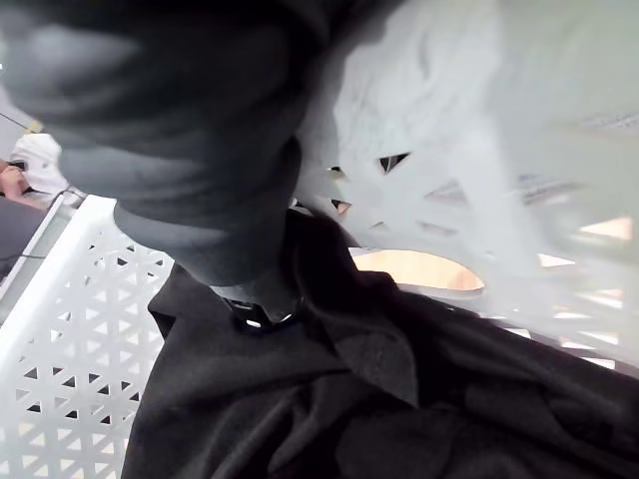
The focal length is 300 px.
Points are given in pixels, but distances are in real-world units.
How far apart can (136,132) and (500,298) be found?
3.31 inches

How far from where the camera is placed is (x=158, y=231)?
0.062 m

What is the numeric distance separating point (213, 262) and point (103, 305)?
13.6 centimetres

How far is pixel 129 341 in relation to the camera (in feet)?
0.548

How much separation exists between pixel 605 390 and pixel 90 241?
213 mm

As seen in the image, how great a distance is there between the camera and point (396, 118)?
2.04 inches

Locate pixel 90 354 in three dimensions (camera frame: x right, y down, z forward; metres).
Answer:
(-0.115, 0.054, 0.156)

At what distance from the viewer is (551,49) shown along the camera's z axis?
3.7cm

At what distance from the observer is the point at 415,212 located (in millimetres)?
65

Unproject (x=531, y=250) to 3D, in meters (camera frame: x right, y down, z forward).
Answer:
(0.044, 0.000, 0.061)

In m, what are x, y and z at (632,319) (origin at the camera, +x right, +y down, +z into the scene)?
(0.067, 0.015, 0.062)

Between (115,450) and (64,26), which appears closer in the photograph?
(64,26)

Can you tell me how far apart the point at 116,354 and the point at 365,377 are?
0.144m

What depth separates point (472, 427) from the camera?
0.251 feet

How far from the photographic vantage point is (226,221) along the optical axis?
2.40 inches

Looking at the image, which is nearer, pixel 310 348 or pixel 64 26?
pixel 64 26

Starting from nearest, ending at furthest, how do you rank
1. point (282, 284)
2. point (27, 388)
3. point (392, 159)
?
1. point (392, 159)
2. point (282, 284)
3. point (27, 388)

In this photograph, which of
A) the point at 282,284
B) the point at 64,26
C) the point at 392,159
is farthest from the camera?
the point at 282,284

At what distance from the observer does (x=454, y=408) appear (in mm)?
80

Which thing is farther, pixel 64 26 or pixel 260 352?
pixel 260 352

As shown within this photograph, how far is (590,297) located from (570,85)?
0.047 meters

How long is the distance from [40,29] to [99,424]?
7.00 inches

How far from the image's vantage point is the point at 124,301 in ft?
0.563
